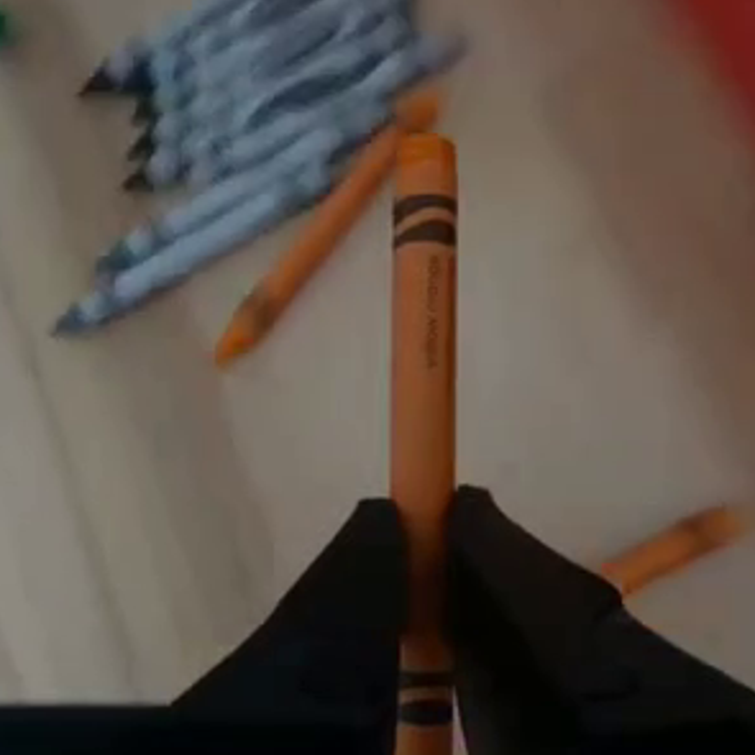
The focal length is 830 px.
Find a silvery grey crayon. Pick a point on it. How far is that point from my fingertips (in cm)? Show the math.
Where the fingertips would meet: at (438, 541), depth ~ 11.0 cm
Silvery grey crayon: at (300, 185), depth ~ 22.4 cm
Ahead = object depth - fingertip depth = 22.4 - 11.0 = 11.4 cm
Right of the fingertips ~ -2.6 cm
Down from the fingertips ~ -7.6 cm
Distance = sqrt(ahead**2 + right**2 + down**2) = sqrt(11.4**2 + (-2.6)**2 + (-7.6)**2) = 13.9 cm
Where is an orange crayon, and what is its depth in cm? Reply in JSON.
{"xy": [710, 528], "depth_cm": 19.2}
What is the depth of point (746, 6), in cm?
20.8
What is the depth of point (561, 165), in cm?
21.5
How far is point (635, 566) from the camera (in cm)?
19.3
